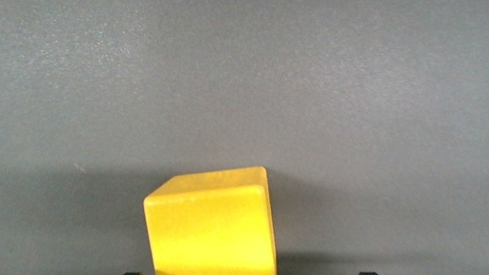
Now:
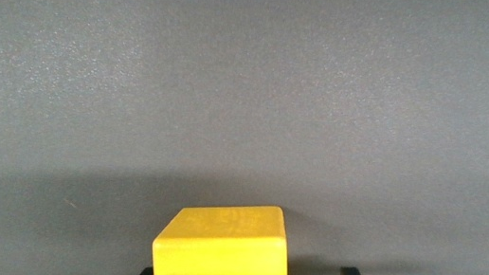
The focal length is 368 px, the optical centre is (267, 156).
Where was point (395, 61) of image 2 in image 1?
[390, 53]
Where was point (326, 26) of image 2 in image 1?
[323, 18]
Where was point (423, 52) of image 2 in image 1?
[418, 45]
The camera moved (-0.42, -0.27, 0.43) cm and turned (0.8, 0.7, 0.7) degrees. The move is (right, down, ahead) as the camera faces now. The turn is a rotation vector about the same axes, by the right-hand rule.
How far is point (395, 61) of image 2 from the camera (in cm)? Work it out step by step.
Match in image 1: (390, 53)
Lens distortion: small
Without the rotation = (390, 53) rotated by (-0.8, -0.7, -0.7) degrees = (383, 57)
Disparity in x = 383 - 395 = -12 px
Pixels from centre = 383 - 267 = 116 px
Depth = (focal length · move right - pixels from centre · move ahead) / disparity = (368 · (-0.42) - 116 · 0.43) / (-12) = (-154.56 - 49.88) / (-12) = -204.44 / (-12) = 17.0 cm
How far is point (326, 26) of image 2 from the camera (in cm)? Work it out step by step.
Match in image 1: (323, 18)
Lens distortion: small
Without the rotation = (323, 18) rotated by (-0.8, -0.7, -0.7) degrees = (316, 23)
Disparity in x = 316 - 326 = -10 px
Pixels from centre = 316 - 267 = 49 px
Depth = (focal length · move right - pixels from centre · move ahead) / disparity = (368 · (-0.42) - 49 · 0.43) / (-10) = (-154.56 - 21.07) / (-10) = -175.63 / (-10) = 17.6 cm
